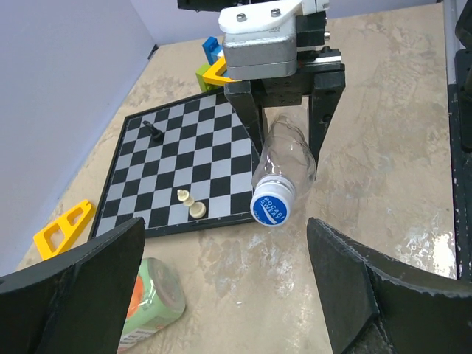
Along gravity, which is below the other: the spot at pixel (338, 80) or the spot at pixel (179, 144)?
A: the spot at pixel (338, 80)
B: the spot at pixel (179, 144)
B

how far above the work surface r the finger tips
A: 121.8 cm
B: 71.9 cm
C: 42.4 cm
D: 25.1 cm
D

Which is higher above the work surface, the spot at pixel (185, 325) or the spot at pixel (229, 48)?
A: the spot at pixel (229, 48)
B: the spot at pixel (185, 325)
A

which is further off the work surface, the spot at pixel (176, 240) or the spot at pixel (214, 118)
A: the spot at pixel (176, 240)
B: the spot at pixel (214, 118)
B

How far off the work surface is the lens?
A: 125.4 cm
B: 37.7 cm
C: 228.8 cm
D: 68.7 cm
B

